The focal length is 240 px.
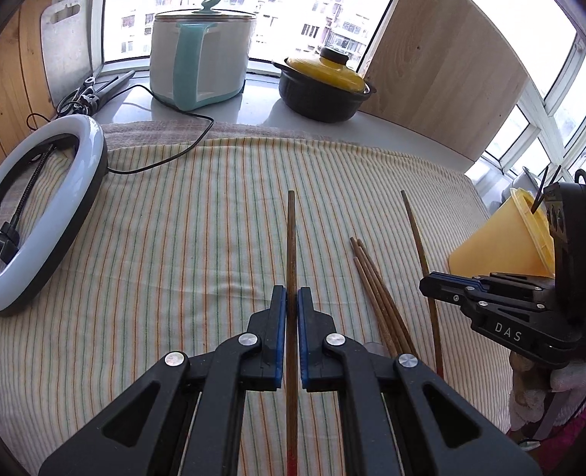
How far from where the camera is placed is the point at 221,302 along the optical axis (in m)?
0.169

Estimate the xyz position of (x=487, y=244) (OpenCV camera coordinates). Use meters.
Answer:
(0.222, 0.009, 0.202)

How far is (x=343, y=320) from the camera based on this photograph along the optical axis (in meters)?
0.189

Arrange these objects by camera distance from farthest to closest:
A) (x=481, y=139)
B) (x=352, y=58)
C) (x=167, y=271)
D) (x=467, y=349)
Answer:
1. (x=481, y=139)
2. (x=352, y=58)
3. (x=467, y=349)
4. (x=167, y=271)

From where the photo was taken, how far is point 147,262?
164mm

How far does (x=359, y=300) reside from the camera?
0.203 m

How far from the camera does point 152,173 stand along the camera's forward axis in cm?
20.8

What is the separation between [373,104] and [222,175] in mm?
404

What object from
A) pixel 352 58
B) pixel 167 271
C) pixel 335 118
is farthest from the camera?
pixel 352 58

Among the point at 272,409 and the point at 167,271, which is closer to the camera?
the point at 272,409

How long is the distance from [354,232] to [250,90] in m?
0.326

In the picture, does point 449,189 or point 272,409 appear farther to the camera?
point 449,189

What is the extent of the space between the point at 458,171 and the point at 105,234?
2.126 ft

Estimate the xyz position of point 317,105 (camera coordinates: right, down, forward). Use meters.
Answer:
(0.039, -0.212, 0.333)

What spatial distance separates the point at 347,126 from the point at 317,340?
39.8 centimetres

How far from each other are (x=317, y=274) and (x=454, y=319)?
186 millimetres

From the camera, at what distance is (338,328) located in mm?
184

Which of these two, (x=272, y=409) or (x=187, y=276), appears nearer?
(x=272, y=409)

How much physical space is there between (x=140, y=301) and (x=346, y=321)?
168mm

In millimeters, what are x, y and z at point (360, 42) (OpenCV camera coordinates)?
(159, -451, 387)

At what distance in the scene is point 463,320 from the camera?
226 mm

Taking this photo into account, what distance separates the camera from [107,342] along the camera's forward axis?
0.120m

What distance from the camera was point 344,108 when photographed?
344mm
